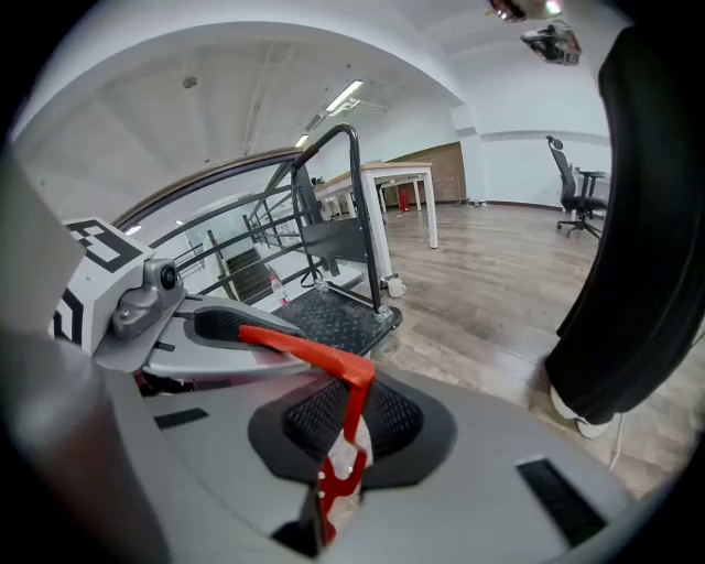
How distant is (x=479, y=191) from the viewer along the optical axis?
268.5cm

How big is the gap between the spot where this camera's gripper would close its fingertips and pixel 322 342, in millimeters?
495

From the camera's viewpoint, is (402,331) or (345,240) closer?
(345,240)

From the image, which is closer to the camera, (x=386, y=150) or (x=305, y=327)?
(x=305, y=327)

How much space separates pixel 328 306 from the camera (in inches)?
29.73

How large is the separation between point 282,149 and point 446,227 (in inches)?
78.12

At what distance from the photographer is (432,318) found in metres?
0.75

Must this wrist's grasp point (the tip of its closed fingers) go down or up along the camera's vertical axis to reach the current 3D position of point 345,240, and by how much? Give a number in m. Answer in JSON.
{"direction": "up", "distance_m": 0.193}

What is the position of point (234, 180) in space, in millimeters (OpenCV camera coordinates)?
(-4215, -3535, 4396)

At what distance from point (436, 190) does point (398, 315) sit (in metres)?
4.18

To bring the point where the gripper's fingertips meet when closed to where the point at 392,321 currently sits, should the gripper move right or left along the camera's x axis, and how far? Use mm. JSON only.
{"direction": "right", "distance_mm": 137}

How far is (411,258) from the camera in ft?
4.57

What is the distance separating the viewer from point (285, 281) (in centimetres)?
102.4

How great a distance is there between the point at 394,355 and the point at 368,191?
83.3cm

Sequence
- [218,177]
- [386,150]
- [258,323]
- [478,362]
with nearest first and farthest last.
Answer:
[258,323] < [478,362] < [218,177] < [386,150]

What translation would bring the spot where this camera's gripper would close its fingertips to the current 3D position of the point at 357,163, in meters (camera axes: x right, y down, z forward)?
(0.009, -0.368, 0.276)

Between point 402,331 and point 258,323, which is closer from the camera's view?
point 258,323

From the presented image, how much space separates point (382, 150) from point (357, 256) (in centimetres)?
499.2

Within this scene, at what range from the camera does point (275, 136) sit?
3927 millimetres

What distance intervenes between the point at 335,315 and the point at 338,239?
313 millimetres

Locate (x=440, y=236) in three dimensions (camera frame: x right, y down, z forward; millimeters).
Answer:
(938, -522, 1712)

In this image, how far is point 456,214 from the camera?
248.8 cm

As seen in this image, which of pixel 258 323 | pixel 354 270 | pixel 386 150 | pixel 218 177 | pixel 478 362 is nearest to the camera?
pixel 258 323

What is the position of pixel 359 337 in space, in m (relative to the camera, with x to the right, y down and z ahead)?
(0.010, 0.186, 0.542)

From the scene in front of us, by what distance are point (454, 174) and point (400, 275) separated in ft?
11.59

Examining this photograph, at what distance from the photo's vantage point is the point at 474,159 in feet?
7.97

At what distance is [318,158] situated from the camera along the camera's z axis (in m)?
5.65
